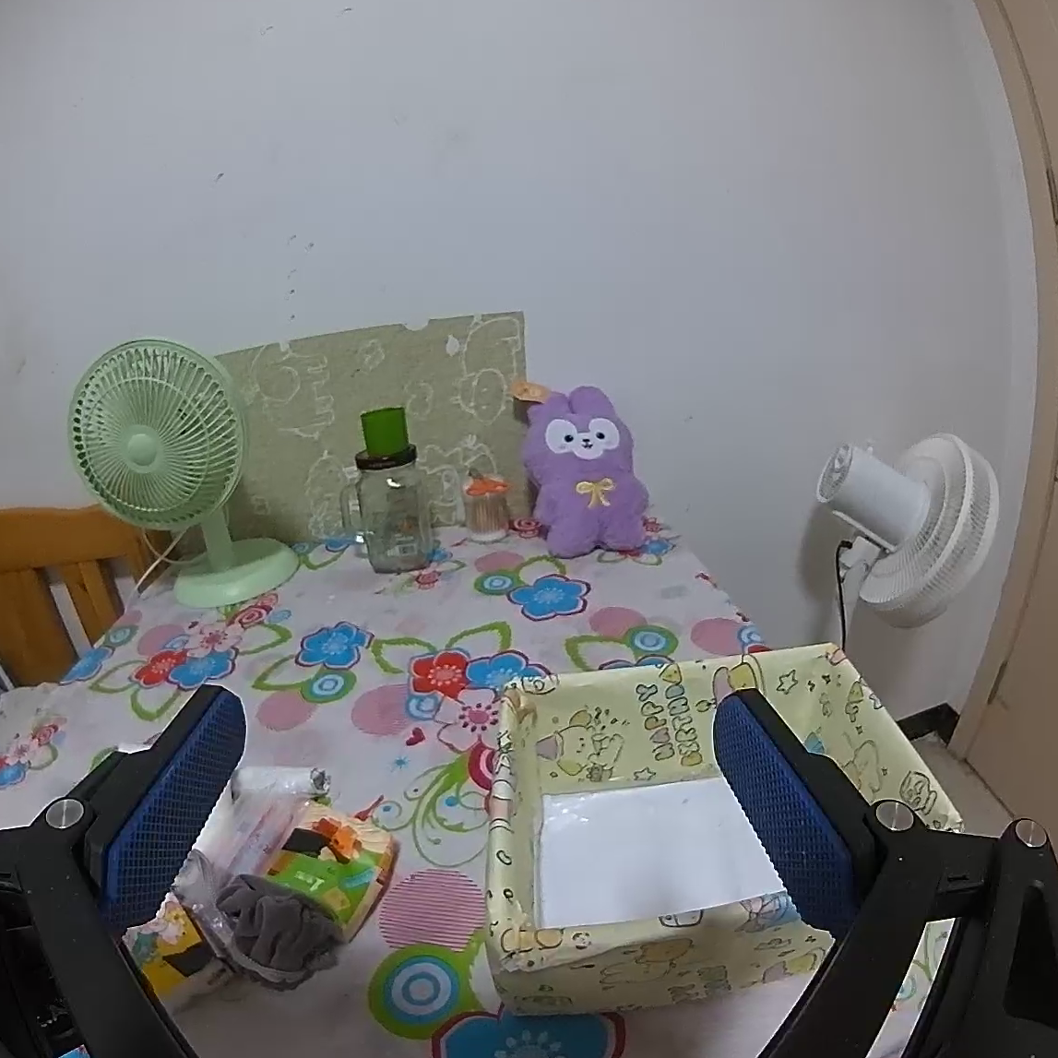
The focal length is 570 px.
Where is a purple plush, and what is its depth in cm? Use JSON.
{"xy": [576, 445], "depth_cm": 66.3}
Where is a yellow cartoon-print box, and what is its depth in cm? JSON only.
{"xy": [612, 729], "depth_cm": 29.2}
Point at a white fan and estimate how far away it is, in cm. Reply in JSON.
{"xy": [925, 517], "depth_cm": 59.3}
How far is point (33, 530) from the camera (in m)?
0.737
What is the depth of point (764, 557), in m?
0.839
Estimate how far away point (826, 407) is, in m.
0.753
